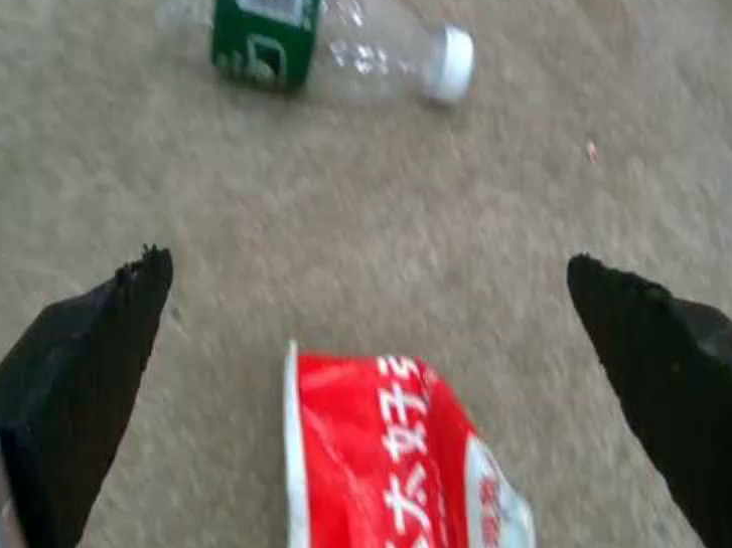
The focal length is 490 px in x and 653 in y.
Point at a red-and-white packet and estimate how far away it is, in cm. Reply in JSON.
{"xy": [401, 500], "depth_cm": 17.8}
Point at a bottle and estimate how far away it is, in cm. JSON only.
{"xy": [290, 14], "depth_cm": 25.6}
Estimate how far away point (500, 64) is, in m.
0.343
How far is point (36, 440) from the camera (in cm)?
6.8
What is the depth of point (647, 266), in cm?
28.6
